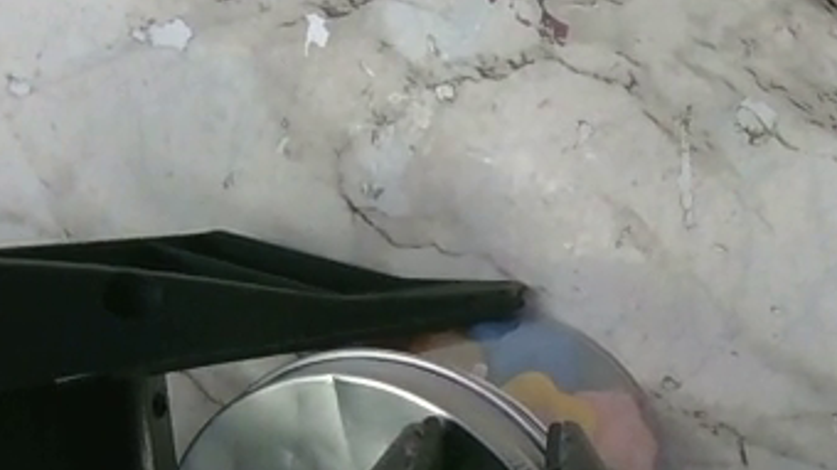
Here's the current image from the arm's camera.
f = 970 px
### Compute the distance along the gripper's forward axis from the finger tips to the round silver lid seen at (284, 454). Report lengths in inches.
0.2 inches

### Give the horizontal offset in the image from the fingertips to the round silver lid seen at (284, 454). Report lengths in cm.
3.7 centimetres to the left

